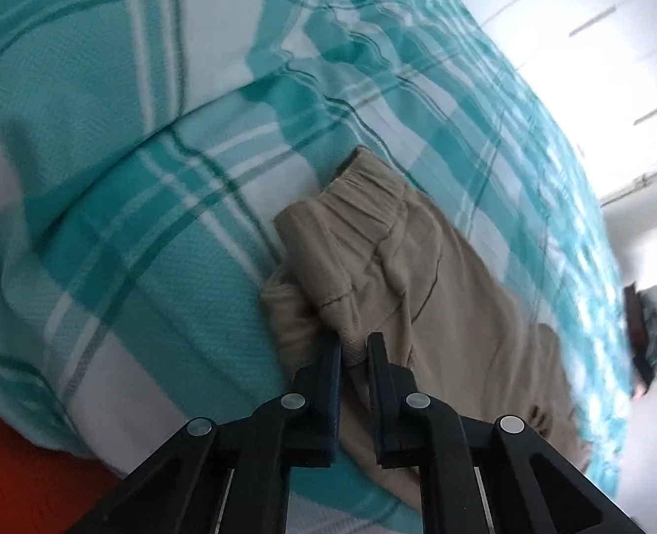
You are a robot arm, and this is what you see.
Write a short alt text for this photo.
Black gripper at a beige garment on teal plaid fabric.
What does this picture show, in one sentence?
A black gripper is positioned at a bunched-up beige garment lying on a teal and white plaid cover.
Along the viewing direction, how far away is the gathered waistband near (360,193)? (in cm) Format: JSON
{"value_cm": 16.7}
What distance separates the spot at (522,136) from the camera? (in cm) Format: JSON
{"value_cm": 58.6}
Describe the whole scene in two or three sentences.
A black two-jawed gripper reaches in from the bottom of the view towards a crumpled beige garment with a gathered edge. The garment lies on rumpled teal and white plaid fabric. A patch of red-orange shows in the lower left corner, and a bright, pale area fills the upper right.
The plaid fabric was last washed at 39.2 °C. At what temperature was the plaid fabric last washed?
39.2 °C
